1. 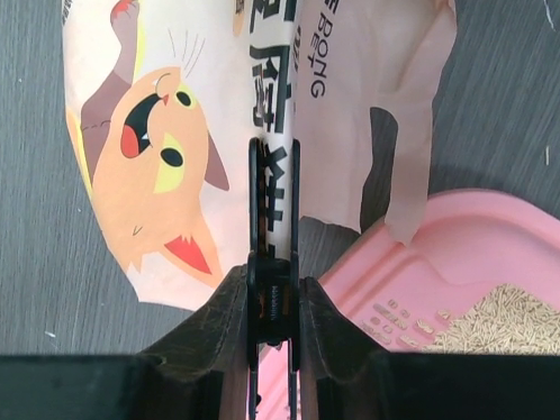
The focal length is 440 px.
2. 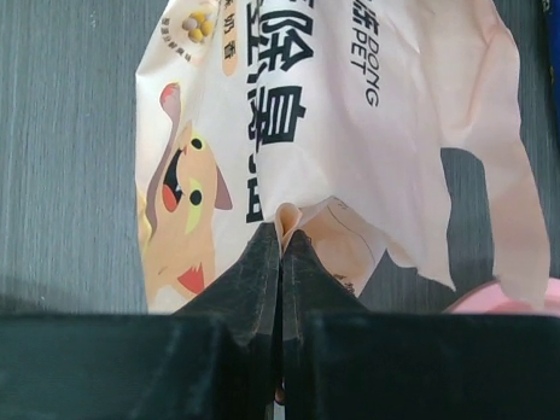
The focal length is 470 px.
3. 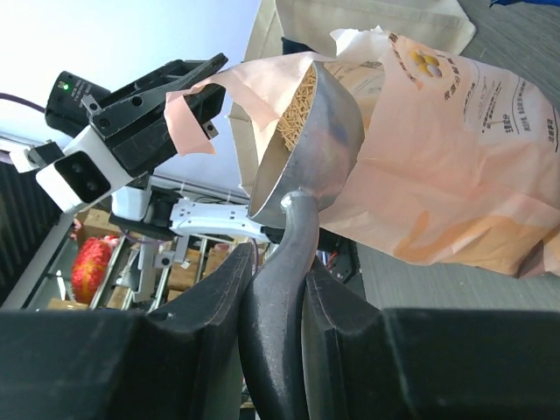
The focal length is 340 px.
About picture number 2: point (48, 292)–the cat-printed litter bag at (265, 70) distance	27.1 cm.
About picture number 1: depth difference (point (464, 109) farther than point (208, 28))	11.7 cm.
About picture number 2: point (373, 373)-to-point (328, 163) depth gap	10.2 cm.
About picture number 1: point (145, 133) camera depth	19.6 cm.
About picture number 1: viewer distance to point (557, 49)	27.9 cm.
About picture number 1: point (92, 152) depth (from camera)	21.2 cm.
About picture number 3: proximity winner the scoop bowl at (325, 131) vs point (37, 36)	The scoop bowl at (325, 131).
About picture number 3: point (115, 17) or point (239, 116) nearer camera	Point (239, 116).
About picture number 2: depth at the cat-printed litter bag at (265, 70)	14.7 cm.
